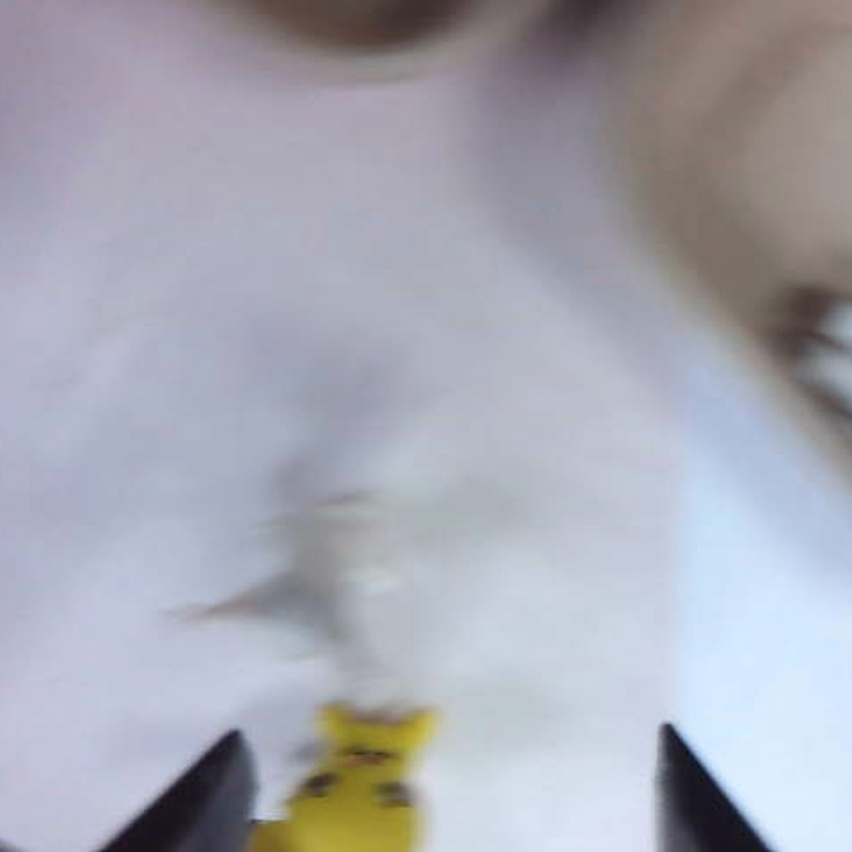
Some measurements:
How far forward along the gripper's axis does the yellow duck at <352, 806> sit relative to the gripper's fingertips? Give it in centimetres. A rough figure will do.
5
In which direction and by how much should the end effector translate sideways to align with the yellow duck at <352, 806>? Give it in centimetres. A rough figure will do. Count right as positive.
-3
